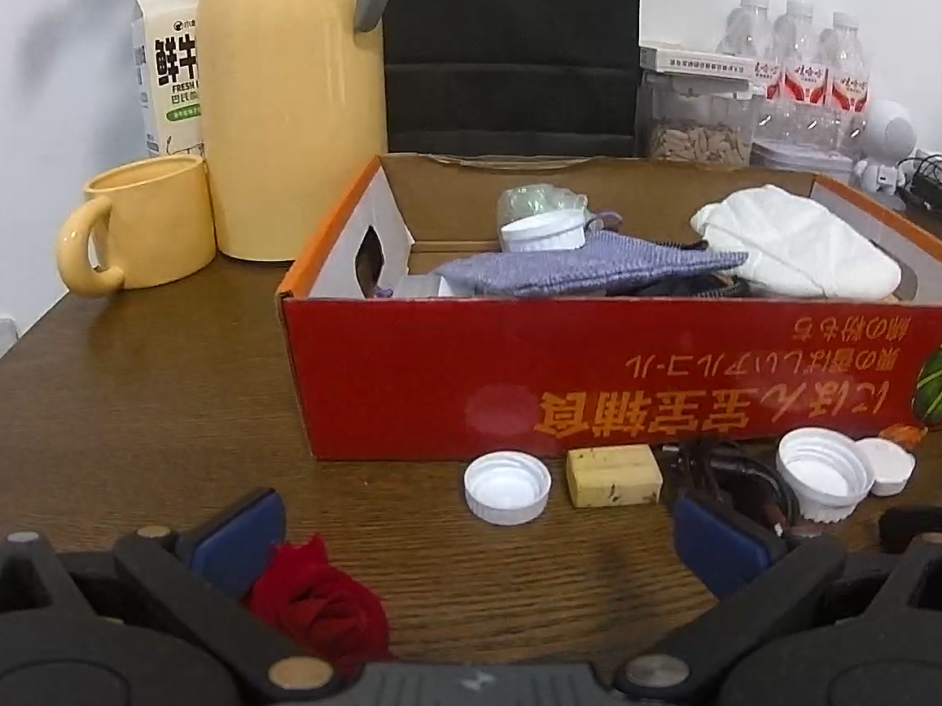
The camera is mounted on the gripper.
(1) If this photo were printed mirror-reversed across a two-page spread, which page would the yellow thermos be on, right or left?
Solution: Right
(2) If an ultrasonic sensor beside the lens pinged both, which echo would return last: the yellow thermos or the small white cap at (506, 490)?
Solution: The yellow thermos
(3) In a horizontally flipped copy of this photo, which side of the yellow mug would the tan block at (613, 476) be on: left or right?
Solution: Left
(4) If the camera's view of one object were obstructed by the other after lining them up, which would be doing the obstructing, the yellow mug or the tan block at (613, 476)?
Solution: The tan block
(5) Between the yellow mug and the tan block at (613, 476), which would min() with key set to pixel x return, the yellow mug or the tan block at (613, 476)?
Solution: The yellow mug
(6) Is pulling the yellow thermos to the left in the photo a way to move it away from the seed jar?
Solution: Yes
